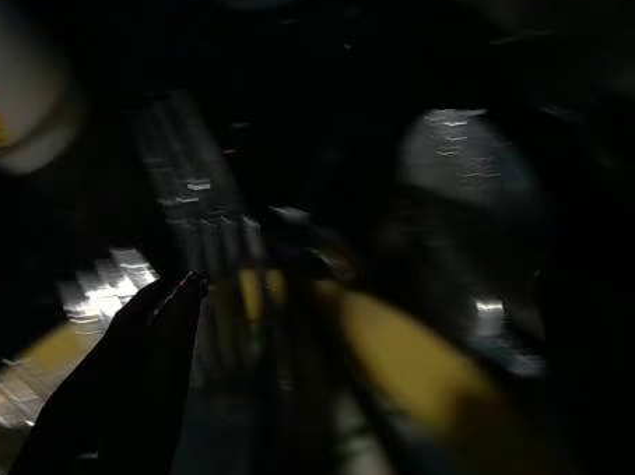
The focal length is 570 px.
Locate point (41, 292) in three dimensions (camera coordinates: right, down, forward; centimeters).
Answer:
(-11.6, 2.3, 24.3)

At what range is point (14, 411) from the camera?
7.04 inches

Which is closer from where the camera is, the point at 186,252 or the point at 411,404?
the point at 411,404

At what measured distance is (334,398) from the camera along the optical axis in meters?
0.14

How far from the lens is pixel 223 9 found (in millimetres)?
321

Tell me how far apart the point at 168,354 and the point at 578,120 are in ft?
0.48

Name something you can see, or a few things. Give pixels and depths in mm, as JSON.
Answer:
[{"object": "yellow-rimmed plate", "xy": [407, 387], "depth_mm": 132}, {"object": "spoon bowl", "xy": [462, 159], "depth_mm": 170}]

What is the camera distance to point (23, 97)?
281 millimetres

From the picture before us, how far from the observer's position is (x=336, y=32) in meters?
0.27

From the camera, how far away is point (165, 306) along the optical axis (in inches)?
3.76

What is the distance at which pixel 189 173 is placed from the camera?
0.18 meters

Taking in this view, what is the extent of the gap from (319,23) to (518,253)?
0.574 ft

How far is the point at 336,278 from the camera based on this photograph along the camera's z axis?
0.510ft

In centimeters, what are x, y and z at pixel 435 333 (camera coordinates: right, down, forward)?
(2.9, 2.3, 14.0)

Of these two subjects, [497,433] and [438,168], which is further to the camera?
[438,168]

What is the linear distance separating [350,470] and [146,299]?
2.46 inches

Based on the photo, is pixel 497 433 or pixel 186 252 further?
pixel 186 252
